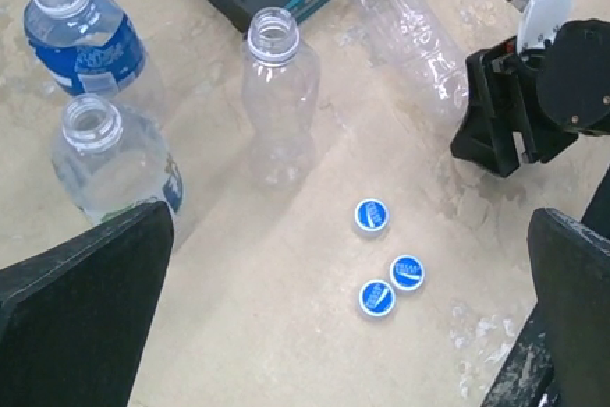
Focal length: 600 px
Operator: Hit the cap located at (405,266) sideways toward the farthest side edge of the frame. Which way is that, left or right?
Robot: Left.
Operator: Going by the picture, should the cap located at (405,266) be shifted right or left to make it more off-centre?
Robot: Right.
